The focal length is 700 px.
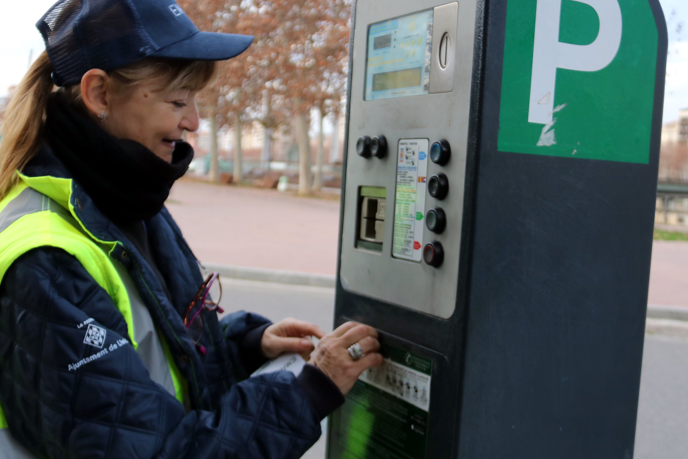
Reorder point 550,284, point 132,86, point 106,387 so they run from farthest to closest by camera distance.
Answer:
point 550,284, point 132,86, point 106,387

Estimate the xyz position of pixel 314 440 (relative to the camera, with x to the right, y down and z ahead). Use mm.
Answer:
(-55, 387, 1274)

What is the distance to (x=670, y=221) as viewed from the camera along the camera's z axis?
29.0 meters

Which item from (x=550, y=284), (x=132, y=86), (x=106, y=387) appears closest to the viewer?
(x=106, y=387)

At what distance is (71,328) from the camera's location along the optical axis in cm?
105

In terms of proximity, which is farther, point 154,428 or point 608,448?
point 608,448

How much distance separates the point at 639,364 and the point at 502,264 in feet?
1.61

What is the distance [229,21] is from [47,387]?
19249mm

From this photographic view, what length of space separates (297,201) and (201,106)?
300 inches

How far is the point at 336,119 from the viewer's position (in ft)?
75.4

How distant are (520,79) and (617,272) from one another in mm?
510

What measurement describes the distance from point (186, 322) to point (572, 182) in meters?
0.87

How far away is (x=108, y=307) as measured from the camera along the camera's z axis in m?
1.12

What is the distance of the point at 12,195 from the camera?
1272 millimetres

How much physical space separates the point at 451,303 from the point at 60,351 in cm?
79

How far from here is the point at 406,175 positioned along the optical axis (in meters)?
1.61

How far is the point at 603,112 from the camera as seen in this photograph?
1.56 metres

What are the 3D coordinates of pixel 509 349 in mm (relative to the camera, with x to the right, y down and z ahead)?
(352, 255, 1497)

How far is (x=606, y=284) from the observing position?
1595 mm

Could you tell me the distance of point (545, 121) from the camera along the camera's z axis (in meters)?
1.48

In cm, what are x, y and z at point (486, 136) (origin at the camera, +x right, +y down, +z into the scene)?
(28, -19, 142)

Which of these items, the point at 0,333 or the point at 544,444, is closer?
the point at 0,333

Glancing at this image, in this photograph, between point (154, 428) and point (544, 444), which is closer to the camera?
point (154, 428)
